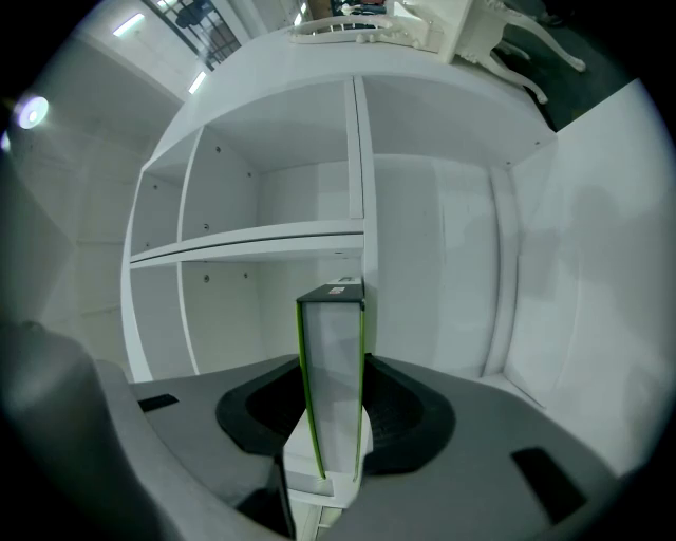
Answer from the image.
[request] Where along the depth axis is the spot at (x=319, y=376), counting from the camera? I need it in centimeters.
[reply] 8.6
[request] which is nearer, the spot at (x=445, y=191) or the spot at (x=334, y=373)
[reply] spot at (x=334, y=373)
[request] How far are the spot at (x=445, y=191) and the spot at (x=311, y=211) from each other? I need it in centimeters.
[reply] 38.7
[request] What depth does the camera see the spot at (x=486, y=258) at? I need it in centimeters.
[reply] 37.0
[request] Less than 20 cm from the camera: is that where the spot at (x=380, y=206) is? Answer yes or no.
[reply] no
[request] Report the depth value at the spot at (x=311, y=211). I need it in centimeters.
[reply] 41.4
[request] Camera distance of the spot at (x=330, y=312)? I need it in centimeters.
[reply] 8.2
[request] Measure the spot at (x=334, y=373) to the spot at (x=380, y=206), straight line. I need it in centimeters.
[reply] 40.9
